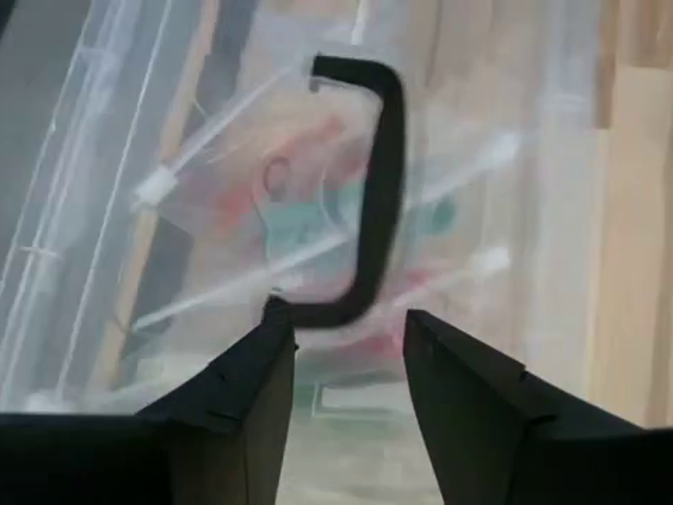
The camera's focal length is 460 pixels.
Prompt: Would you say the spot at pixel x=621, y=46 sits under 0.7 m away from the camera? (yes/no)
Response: Yes

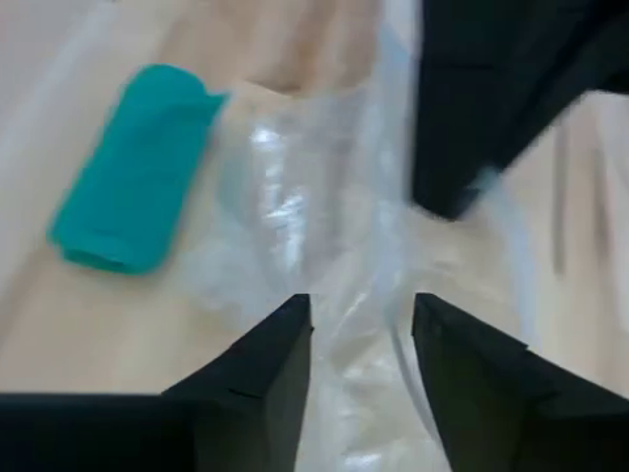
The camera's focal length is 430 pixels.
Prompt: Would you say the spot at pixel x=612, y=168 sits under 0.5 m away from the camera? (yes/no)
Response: Yes

